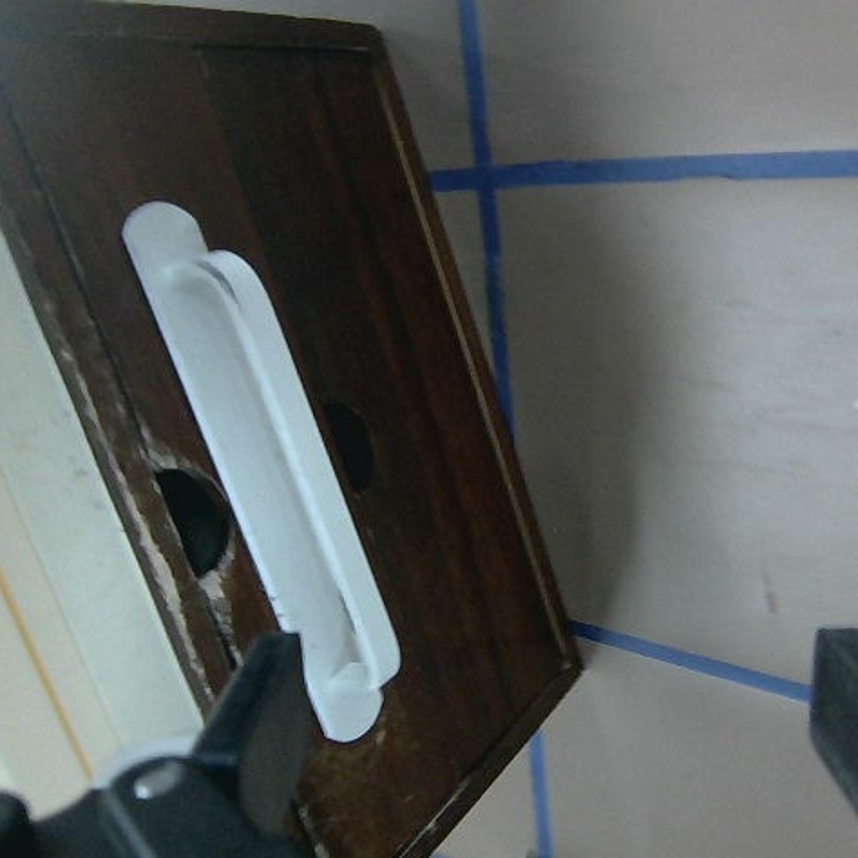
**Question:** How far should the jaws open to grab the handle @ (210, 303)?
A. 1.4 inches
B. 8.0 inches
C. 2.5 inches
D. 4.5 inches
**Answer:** A.

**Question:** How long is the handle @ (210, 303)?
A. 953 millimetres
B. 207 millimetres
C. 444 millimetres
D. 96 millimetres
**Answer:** B.

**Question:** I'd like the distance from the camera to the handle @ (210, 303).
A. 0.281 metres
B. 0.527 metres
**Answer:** A.

